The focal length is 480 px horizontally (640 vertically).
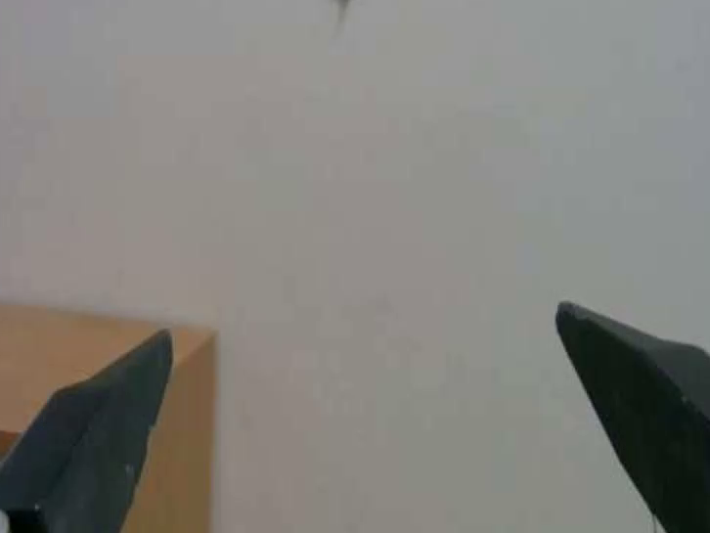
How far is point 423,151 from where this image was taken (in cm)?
68.1

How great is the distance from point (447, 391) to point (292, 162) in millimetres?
341

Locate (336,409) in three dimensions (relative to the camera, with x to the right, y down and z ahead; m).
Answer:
(-0.028, 0.162, 0.719)

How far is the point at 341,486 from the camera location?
73.2 cm

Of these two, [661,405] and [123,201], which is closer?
[661,405]

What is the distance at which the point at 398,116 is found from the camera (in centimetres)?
67.6

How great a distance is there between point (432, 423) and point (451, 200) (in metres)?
0.251

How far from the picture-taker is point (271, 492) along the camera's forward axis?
73.2cm

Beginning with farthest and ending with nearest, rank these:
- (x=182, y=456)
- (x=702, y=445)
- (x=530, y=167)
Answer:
(x=530, y=167)
(x=182, y=456)
(x=702, y=445)

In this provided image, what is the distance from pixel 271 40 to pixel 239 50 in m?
0.047

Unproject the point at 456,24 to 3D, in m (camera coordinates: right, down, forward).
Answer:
(0.137, -0.248, 0.664)

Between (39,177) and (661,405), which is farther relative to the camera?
(39,177)

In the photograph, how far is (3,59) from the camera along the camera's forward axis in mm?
664

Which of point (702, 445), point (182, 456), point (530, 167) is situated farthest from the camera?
point (530, 167)

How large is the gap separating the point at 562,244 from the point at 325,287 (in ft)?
1.127

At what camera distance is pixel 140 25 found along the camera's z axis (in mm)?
661

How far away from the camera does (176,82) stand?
669 millimetres

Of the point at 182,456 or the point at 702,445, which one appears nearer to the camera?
the point at 702,445

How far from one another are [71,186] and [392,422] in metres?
0.547

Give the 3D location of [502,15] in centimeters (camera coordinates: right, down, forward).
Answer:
(19.9, -25.6, 66.3)

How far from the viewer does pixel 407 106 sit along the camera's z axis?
675 mm

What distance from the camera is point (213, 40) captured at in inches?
26.14

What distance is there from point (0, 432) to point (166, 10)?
47.7 cm
